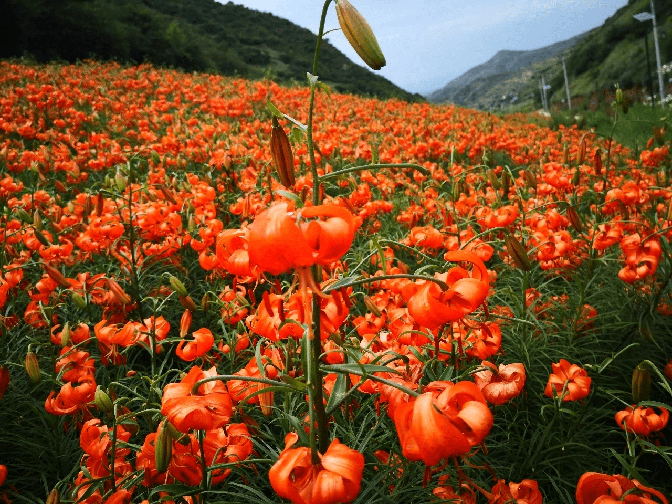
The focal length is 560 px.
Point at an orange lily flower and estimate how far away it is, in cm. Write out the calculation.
Position in the image: (300, 239)
Edge pixels: (249, 246), (353, 227)
Size in the image = √((353 − 249)² + (246 − 227)²) = 106 px
True size ≈ 5.9 cm
Distance from the camera = focal length × true size ÷ size in the image = 560 × 5.9 ÷ 106 = 31.2 cm
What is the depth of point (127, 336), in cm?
45.6
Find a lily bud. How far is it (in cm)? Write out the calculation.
Position in the image: (282, 155)
Edge pixels: (273, 115), (289, 187)
Size in the image = √((289 − 273)² + (187 − 115)²) = 74 px
True size ≈ 4.8 cm
Distance from the camera = focal length × true size ÷ size in the image = 560 × 4.8 ÷ 74 = 36.3 cm
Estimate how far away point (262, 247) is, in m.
0.308
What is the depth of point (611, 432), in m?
0.515
